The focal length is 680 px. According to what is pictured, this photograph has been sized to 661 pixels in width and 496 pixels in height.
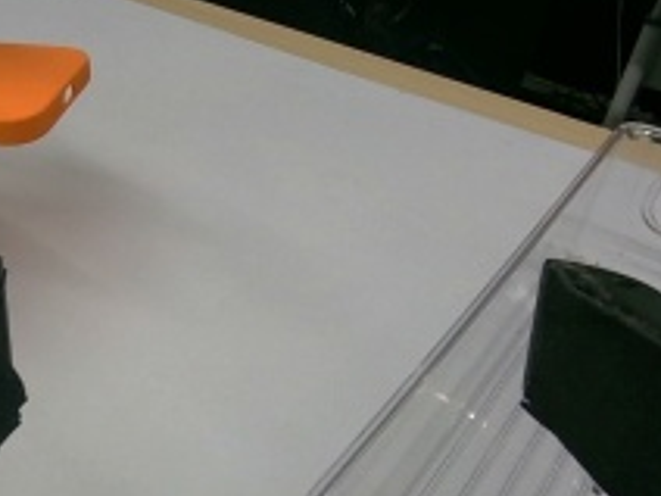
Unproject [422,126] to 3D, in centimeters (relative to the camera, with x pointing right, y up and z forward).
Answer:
(5.8, 8.0, 46.4)

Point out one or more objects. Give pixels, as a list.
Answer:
- clear ribbed plastic tray [494, 478]

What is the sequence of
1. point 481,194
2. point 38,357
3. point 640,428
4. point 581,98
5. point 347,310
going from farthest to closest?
1. point 581,98
2. point 481,194
3. point 347,310
4. point 38,357
5. point 640,428

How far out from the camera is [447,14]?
2018mm

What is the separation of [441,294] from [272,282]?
0.08 metres

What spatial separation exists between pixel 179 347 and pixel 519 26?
65.17 inches

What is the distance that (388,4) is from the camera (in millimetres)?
2026

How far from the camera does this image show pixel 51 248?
1.021ft

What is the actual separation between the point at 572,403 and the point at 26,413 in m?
0.20

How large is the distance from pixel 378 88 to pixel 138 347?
307 mm

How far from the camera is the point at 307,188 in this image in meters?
0.39

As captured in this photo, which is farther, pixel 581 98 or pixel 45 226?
pixel 581 98

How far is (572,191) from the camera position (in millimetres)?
268

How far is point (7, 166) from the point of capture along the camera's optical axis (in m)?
0.36

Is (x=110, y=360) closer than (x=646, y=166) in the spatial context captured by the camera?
Yes

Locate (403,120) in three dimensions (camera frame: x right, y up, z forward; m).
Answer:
(0.047, 0.086, 0.470)

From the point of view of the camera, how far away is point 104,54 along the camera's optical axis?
502 mm

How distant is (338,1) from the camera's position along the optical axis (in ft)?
5.46
